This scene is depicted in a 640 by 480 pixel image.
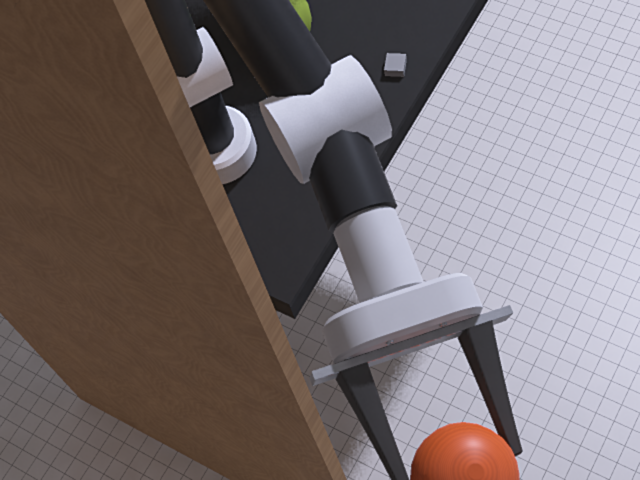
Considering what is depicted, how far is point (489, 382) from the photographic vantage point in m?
0.670

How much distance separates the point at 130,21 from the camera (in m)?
0.632

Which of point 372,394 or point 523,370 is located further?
point 523,370

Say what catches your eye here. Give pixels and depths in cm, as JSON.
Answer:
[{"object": "block", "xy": [395, 65], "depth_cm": 115.9}]

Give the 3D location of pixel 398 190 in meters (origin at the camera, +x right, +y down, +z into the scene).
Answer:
(0.141, -0.089, 2.029)

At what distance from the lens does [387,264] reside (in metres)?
0.675

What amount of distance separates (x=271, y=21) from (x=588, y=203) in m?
1.364

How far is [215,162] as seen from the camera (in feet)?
3.621

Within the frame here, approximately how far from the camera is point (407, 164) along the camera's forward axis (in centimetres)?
205.2

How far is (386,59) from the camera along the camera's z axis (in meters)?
1.165

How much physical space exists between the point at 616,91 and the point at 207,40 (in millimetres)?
1239

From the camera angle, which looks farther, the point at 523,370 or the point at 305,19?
the point at 523,370

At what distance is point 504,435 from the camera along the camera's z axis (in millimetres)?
665

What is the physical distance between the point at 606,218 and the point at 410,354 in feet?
1.368

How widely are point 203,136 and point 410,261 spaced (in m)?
0.446

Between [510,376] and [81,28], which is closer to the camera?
[81,28]

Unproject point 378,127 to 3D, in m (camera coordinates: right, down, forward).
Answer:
(0.037, -0.070, 0.706)

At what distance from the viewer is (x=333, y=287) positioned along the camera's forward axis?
195.5 cm
